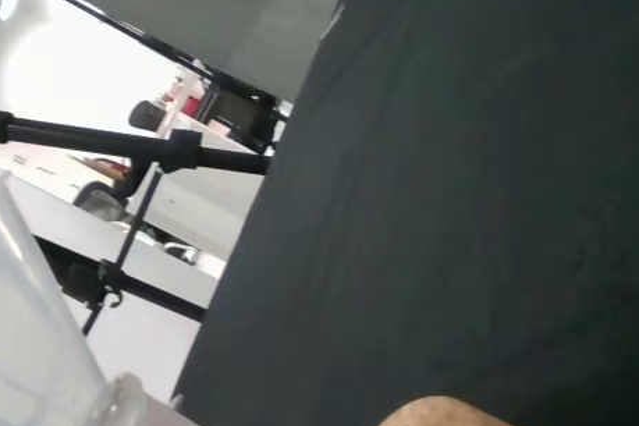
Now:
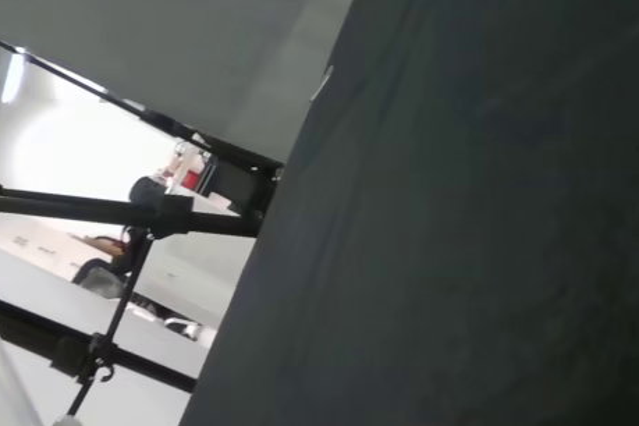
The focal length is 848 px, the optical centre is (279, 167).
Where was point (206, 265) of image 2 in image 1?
[205, 192]
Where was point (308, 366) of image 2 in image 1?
[320, 310]
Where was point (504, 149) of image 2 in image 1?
[524, 117]
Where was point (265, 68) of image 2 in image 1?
out of view
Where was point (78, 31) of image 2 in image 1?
out of view
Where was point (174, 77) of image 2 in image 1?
[178, 3]
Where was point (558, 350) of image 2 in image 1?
[573, 320]
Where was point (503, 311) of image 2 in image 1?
[519, 277]
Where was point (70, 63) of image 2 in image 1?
out of view
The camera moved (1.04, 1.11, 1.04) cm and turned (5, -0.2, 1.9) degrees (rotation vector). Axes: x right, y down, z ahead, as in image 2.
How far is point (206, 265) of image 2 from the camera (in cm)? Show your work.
In image 1: (205, 192)
Lens distortion: small
With the camera's turn undone = (205, 192) rotated by (-5, 0.2, -1.9) degrees = (210, 269)
Shift in x = 210 - 206 = 4 px, too small to triangulate
Depth by eye ≈ 246.3 cm
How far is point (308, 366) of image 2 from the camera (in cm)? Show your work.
In image 1: (320, 310)
Lens distortion: small
With the camera's turn undone = (320, 310) rotated by (-5, 0.2, -1.9) degrees = (330, 386)
Shift in x = 330 - 308 = 22 px
Pixels from centre = 330 - 279 = 51 px
Depth = (focal length × move right - pixels from centre × move ahead) / shift = (848 × 1.04 - 51 × 1.04) / 22 = (881.92 - 53.04) / 22 = 828.88 / 22 = 37.7 cm
